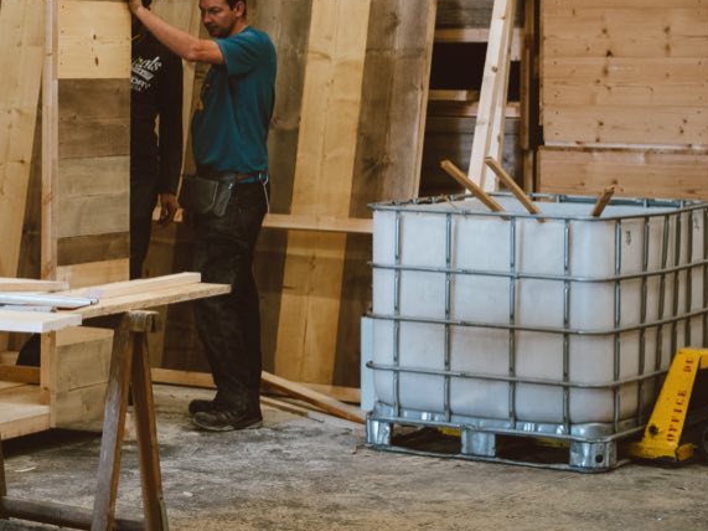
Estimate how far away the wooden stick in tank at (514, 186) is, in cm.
872.7
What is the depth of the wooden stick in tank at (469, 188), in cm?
857.4
